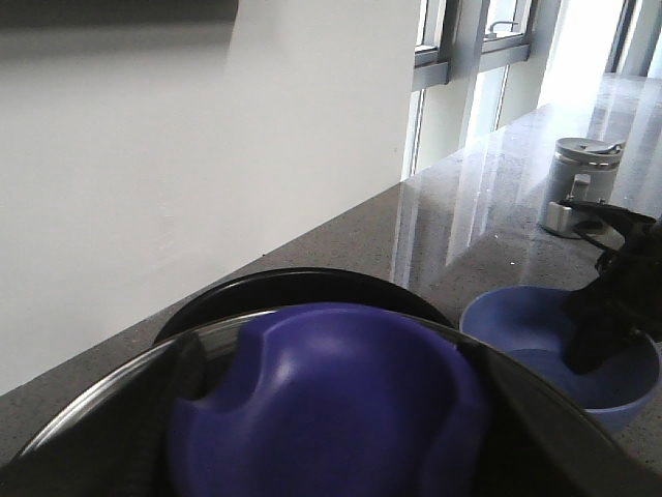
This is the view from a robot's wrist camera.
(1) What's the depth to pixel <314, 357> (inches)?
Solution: About 3.8 inches from the camera.
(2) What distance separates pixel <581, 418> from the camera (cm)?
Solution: 7.6 centimetres from the camera.
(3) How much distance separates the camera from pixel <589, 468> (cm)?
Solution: Looks like 6.3 centimetres.
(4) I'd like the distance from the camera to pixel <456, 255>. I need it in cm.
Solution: Roughly 66.1 centimetres.
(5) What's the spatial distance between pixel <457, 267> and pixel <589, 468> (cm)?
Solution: Approximately 58.3 centimetres.
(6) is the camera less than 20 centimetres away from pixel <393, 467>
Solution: yes
